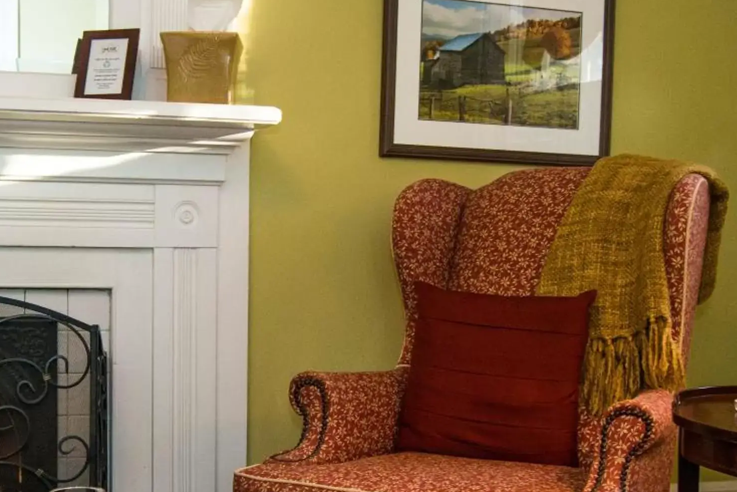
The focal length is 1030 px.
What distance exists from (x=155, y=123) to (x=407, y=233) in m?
0.68

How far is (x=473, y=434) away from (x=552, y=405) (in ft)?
0.61

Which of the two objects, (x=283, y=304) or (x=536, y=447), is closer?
(x=536, y=447)

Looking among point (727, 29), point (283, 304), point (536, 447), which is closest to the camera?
point (536, 447)

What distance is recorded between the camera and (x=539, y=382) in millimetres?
2354

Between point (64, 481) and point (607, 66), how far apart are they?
1935 millimetres

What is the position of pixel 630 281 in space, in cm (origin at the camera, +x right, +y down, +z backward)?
(58, 8, -239)

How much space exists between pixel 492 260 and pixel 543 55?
77 centimetres

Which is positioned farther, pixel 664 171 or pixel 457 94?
pixel 457 94

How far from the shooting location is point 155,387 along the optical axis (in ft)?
8.53

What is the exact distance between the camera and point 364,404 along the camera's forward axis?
2385 millimetres

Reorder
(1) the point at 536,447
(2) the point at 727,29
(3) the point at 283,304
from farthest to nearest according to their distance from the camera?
(2) the point at 727,29 > (3) the point at 283,304 > (1) the point at 536,447

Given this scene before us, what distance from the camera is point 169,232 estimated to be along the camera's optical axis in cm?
262

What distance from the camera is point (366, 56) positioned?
2891mm

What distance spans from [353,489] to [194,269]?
0.87m

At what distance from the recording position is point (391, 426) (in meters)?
2.45

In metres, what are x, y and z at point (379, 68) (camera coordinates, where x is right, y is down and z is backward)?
(0.03, -0.49, -2.90)

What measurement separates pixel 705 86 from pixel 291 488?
1.93 m

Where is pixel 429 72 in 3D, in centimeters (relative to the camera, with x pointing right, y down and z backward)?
(16, -48, -294)

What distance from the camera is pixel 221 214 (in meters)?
2.68

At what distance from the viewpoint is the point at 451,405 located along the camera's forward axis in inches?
94.7

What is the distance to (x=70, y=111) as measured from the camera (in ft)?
7.75

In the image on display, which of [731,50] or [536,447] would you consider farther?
[731,50]
